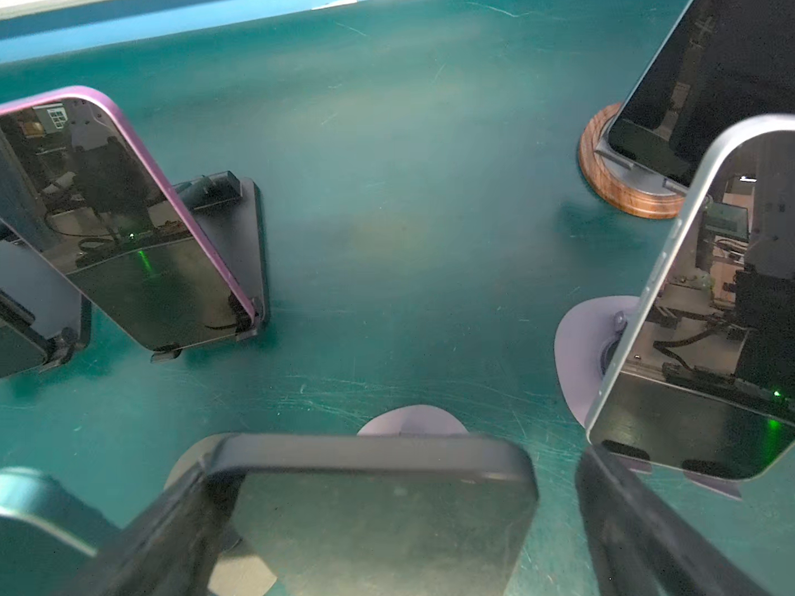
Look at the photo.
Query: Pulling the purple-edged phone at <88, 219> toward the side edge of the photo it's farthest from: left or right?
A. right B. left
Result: A.
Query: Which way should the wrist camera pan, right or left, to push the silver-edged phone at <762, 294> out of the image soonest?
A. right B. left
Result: B.
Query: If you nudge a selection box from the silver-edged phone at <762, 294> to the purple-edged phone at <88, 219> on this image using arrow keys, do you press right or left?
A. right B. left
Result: B.
